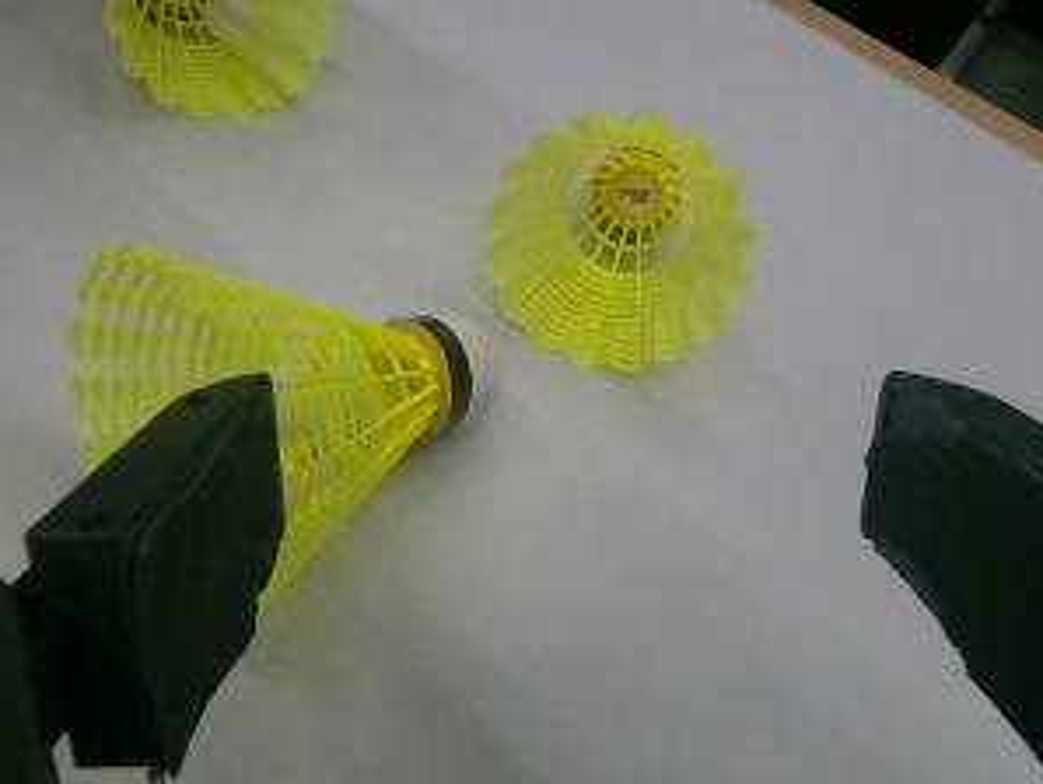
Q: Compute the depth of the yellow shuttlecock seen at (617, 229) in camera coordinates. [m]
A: Looks like 0.230 metres.
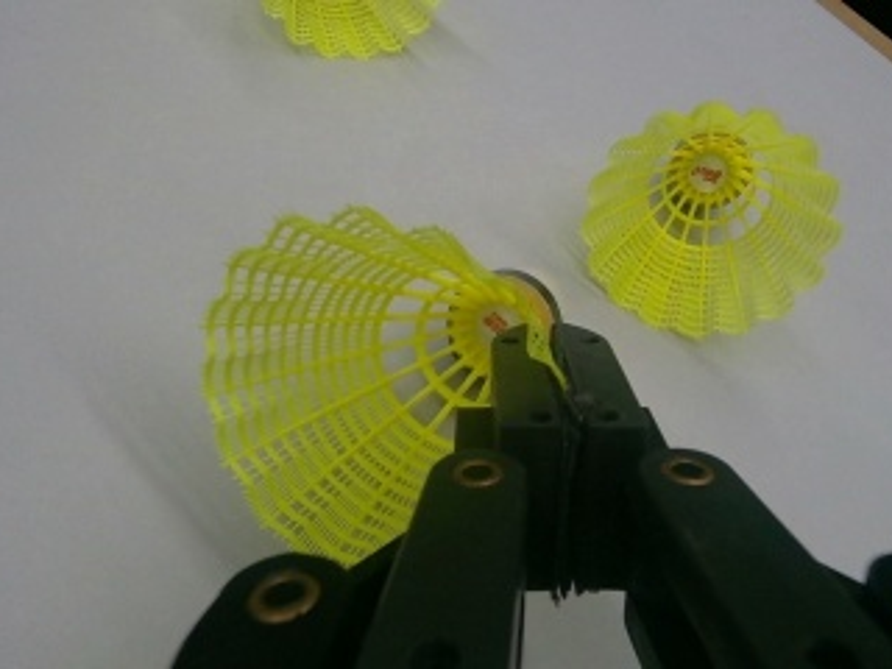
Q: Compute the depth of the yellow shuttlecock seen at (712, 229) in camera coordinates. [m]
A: Looks like 0.199 metres.
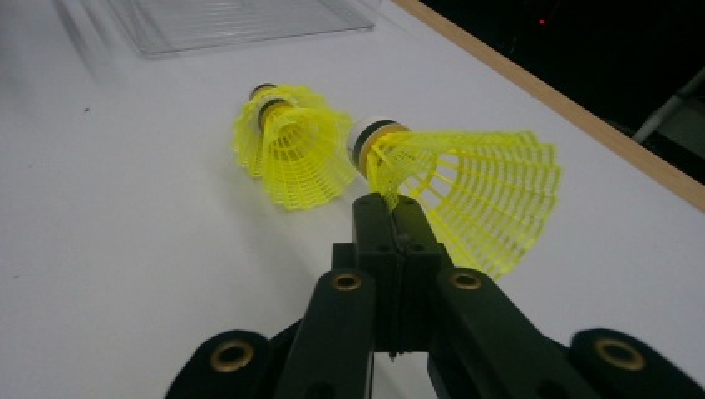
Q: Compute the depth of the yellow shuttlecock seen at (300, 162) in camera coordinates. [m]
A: Looks like 0.238 metres.
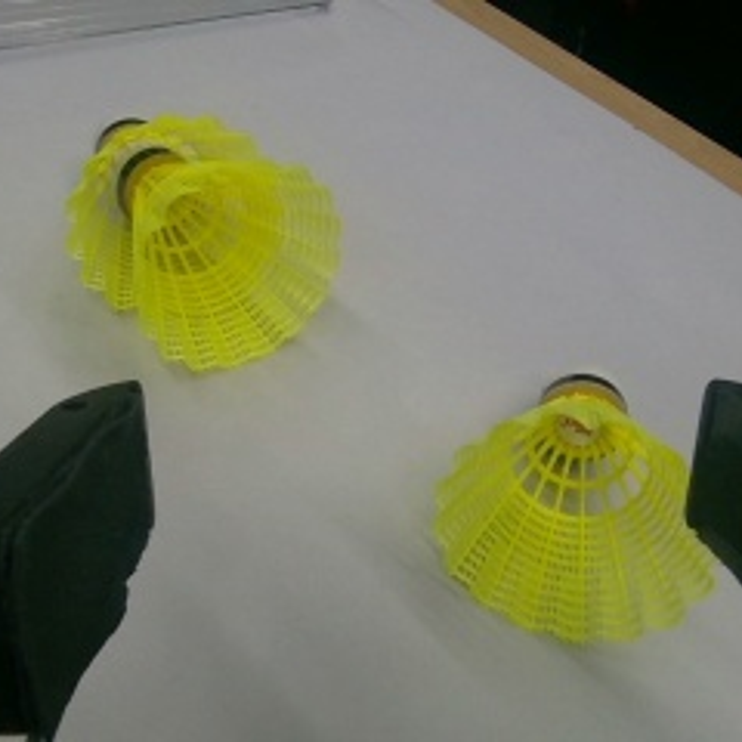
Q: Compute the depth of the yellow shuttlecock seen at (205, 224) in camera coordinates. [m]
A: Looks like 0.222 metres.
